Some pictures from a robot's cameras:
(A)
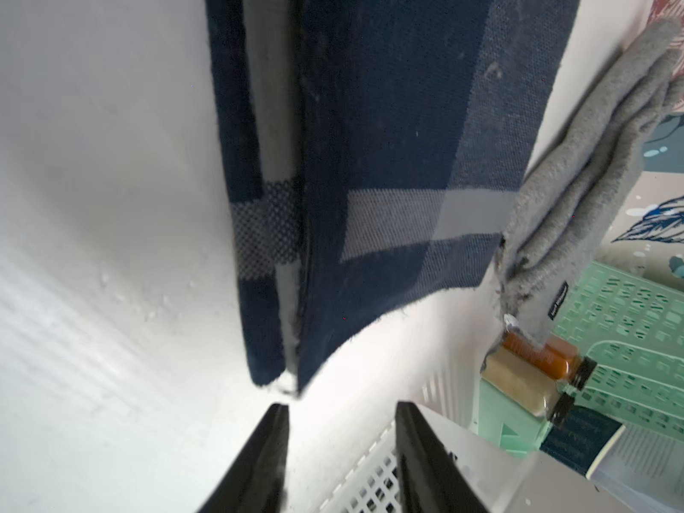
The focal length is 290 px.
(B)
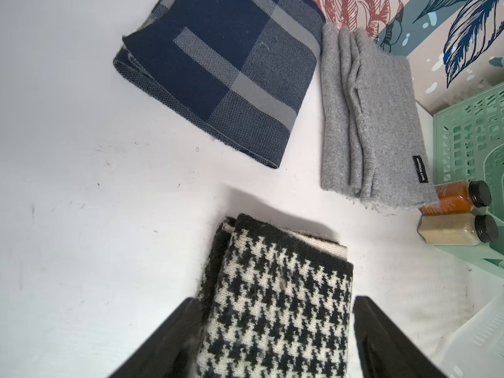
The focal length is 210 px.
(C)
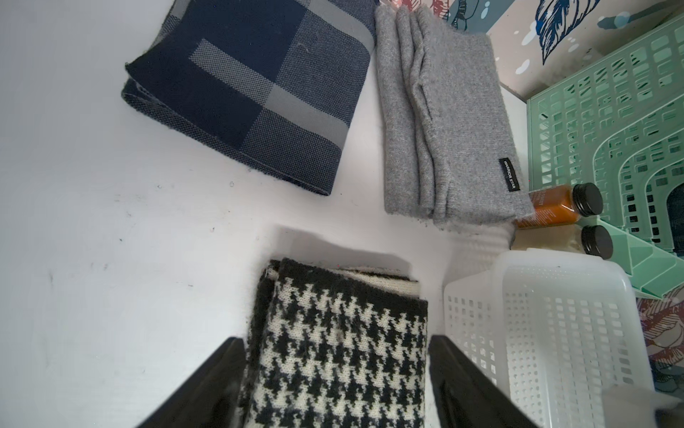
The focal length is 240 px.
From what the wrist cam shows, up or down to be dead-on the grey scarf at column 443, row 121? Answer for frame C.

Up.

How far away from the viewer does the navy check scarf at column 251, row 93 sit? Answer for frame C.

26.2cm.

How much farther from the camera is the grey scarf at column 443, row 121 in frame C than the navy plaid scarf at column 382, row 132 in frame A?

20.1cm.

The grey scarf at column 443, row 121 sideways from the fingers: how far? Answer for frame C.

Right by 14.0cm.

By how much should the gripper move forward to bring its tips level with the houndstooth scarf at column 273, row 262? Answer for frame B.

10.7cm.

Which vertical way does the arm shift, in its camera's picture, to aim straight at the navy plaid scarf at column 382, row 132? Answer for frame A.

Up.

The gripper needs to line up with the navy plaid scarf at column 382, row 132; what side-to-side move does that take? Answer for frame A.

Right by 1.5cm.

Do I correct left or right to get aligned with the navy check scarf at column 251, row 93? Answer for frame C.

Left.

